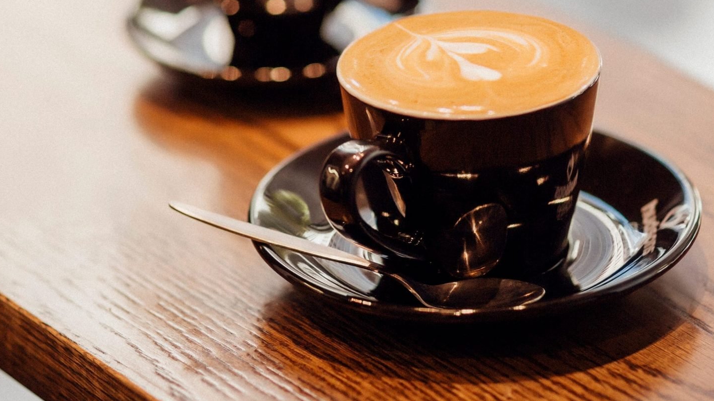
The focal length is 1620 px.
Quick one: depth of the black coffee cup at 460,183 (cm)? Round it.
49 centimeters.
